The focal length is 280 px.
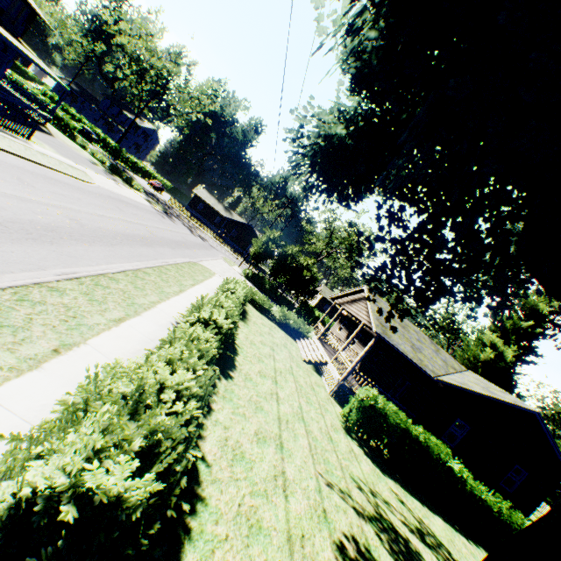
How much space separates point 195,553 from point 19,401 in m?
3.44

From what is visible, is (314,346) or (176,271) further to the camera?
(314,346)

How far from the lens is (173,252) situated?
20.0m

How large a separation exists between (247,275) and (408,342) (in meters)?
21.4

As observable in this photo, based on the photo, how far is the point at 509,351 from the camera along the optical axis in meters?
27.2

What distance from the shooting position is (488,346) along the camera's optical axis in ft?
96.5

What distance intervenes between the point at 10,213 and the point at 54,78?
25.8 m

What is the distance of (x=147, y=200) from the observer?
3294 cm

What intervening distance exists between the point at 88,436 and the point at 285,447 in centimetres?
631

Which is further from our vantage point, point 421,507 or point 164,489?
point 421,507

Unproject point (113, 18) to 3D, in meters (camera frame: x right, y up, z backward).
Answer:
(-46.55, 72.93, -78.19)

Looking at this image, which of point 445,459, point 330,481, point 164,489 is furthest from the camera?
point 445,459

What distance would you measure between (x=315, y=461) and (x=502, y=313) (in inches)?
343

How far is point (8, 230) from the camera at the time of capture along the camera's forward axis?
26.1 feet

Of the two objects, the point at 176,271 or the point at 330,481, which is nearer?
the point at 330,481

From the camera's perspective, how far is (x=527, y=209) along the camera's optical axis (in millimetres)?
6379

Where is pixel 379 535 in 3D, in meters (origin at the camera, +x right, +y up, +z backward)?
(2.71, -7.00, -7.71)

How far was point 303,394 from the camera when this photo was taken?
13250 millimetres

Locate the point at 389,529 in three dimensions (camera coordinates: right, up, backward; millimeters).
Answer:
(3246, -7392, -8344)

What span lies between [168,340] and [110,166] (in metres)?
34.7

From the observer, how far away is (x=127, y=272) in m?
11.0

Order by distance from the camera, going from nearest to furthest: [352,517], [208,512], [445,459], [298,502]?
1. [208,512]
2. [298,502]
3. [352,517]
4. [445,459]

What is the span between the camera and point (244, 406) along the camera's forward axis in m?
8.66
